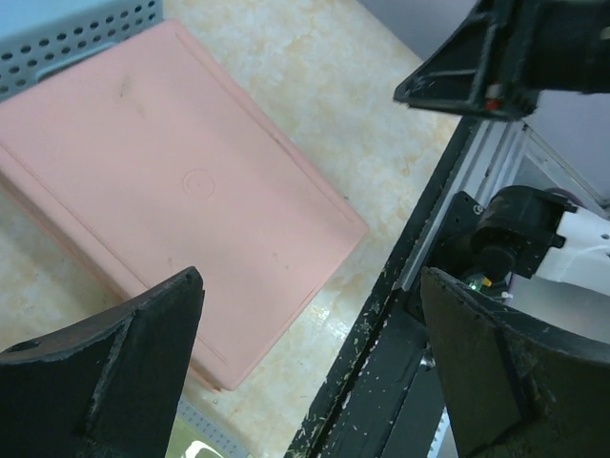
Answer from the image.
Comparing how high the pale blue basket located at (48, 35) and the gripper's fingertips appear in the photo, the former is higher.
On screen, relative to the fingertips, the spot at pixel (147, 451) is lower.
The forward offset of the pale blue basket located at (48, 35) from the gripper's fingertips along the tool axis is 22.8 centimetres.
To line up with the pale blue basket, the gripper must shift left.
